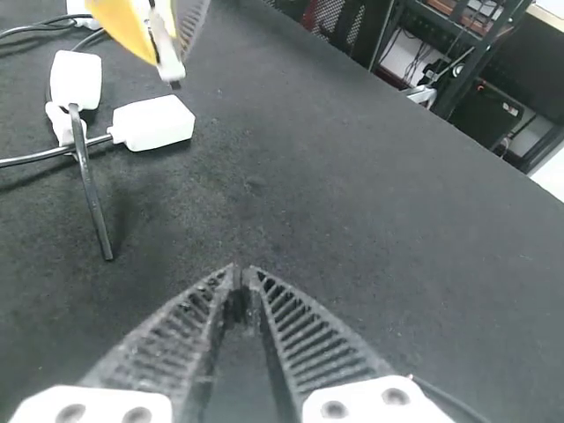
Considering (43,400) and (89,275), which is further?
(89,275)

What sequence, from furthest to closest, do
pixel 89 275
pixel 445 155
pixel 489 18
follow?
pixel 489 18, pixel 445 155, pixel 89 275

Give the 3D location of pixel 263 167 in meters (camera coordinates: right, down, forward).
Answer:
(-0.010, -0.028, 0.292)

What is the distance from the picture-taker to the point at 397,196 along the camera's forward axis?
0.312 metres

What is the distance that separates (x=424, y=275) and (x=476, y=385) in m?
0.070

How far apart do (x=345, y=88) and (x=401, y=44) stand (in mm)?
1808

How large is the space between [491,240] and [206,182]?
22.0 centimetres

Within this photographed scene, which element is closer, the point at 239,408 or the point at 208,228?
the point at 239,408

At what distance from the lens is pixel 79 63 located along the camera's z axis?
0.280 meters

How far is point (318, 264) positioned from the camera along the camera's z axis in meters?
0.251

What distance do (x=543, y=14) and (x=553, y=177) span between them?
30.11 inches

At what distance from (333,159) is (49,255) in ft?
0.679

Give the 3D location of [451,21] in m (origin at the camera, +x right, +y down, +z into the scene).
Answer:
(0.509, -0.539, 1.170)

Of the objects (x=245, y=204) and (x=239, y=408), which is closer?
(x=239, y=408)

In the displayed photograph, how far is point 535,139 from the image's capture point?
1.760 metres

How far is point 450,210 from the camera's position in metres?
0.319

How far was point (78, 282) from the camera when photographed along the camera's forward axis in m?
0.205

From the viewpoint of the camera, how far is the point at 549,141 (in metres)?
1.648

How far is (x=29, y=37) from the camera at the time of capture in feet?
1.041

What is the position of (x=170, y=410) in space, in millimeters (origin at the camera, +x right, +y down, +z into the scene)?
(-19, 37, 73)

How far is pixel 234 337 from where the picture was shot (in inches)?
8.22

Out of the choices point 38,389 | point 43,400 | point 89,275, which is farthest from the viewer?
point 89,275

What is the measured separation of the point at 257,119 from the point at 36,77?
163 millimetres
